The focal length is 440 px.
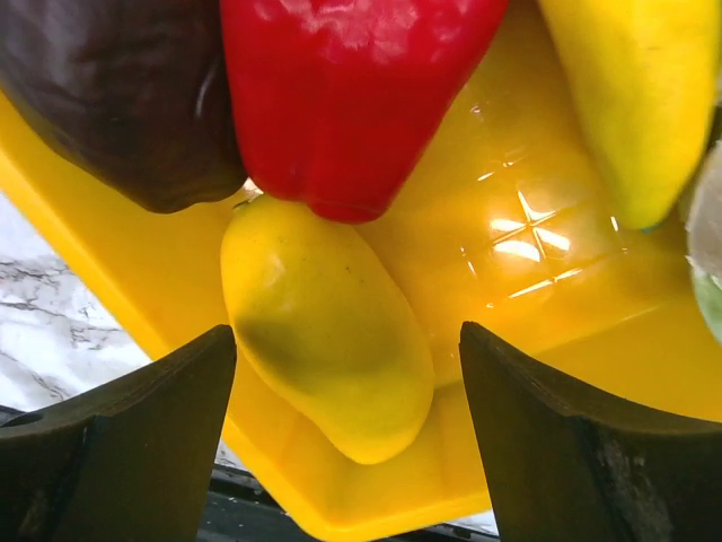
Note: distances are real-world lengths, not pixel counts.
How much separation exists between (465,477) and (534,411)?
0.100m

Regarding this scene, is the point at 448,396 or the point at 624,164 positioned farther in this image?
the point at 448,396

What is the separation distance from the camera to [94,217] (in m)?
0.137

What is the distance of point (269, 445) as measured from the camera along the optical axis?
0.168m

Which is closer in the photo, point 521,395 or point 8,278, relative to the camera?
point 521,395

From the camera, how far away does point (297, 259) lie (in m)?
0.142

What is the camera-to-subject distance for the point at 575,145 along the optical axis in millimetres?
160

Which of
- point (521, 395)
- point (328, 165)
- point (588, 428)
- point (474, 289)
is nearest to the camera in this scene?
point (588, 428)

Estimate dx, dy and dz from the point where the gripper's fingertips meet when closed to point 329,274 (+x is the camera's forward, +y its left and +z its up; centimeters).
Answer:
(-0.4, 0.5, 1.9)

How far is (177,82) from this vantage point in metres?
0.108

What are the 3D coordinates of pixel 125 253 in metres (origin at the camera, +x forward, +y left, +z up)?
(0.142, 0.077, 0.006)

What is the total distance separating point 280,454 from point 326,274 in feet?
0.255

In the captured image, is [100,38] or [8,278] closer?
[100,38]

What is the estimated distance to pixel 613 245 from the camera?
17.4 centimetres

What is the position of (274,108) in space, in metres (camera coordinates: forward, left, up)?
(0.109, 0.022, 0.041)

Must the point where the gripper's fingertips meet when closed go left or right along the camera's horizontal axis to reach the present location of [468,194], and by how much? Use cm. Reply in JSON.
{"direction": "right", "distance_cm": 4.7}

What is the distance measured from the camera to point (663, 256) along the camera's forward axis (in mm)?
171

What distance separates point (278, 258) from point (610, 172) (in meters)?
0.098

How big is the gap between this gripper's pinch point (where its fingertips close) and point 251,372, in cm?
4.5

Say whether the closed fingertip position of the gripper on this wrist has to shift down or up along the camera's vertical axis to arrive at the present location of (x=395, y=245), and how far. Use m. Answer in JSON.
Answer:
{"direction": "up", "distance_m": 0.031}

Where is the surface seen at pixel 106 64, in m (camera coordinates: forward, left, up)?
(0.099, 0.059, 0.047)

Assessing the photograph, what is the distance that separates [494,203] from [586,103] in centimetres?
7.1

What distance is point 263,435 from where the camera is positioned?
0.550 ft

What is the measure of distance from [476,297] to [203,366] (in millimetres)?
119

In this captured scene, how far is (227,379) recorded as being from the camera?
13.6 cm

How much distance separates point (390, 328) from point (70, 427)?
10.5cm

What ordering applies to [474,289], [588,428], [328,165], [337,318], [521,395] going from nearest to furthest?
[588,428] → [521,395] → [328,165] → [337,318] → [474,289]
